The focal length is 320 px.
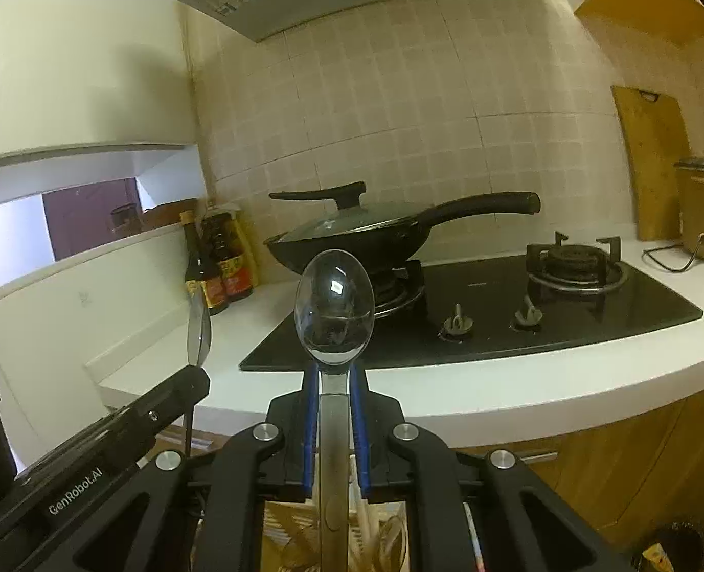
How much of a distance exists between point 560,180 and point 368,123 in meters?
0.536

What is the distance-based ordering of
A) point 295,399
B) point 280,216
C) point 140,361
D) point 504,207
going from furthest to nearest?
1. point 280,216
2. point 140,361
3. point 504,207
4. point 295,399

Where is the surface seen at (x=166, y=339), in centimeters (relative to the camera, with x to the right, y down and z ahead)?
(-43.4, 12.3, 63.8)

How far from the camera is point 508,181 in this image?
0.714m

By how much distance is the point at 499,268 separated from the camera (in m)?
0.624

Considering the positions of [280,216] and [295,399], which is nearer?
[295,399]

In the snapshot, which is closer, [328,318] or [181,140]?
[328,318]

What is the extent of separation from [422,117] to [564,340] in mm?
640

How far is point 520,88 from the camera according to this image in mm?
617

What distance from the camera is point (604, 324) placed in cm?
32.1

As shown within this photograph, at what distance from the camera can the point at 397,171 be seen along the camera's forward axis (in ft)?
2.548

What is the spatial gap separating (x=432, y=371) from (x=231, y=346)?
1.186 ft

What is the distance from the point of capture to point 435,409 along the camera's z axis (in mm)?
284

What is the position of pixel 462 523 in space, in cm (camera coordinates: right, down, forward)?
(2.3, 4.8, 4.7)

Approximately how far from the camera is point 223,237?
31.41 inches

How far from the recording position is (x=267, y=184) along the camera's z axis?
0.867m

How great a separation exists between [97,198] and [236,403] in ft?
4.316

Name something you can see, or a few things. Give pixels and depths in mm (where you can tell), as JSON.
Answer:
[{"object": "white counter", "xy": [491, 398], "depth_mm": 275}, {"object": "lidded black wok", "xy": [353, 235], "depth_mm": 434}, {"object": "slatted utensil holder", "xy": [286, 536]}, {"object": "black gas hob", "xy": [491, 322], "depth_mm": 411}, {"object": "cutting board", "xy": [654, 163]}]
